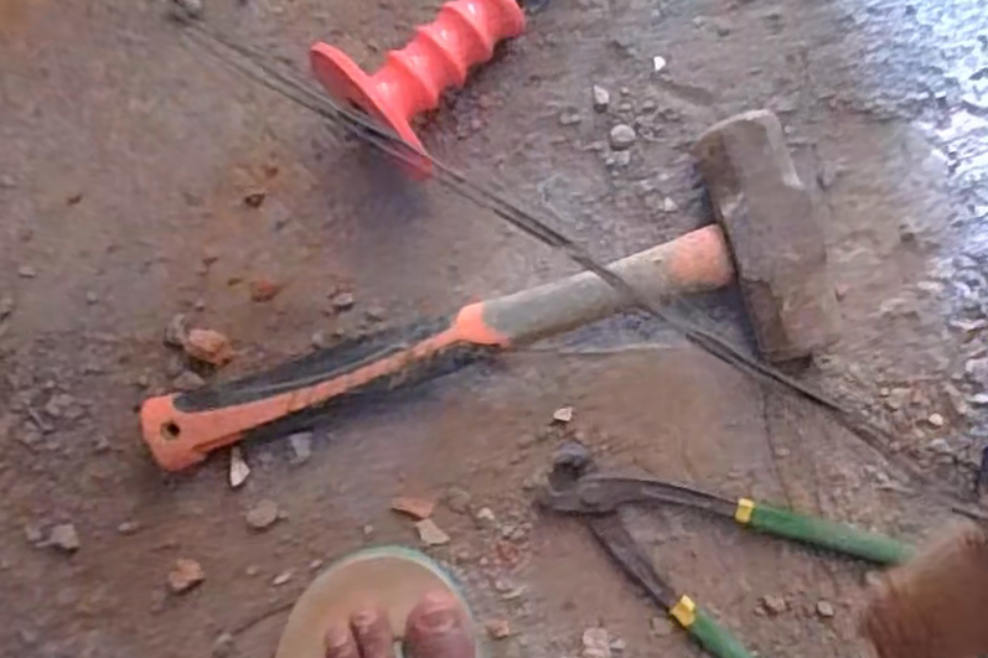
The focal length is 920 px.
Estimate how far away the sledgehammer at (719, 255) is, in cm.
46.5
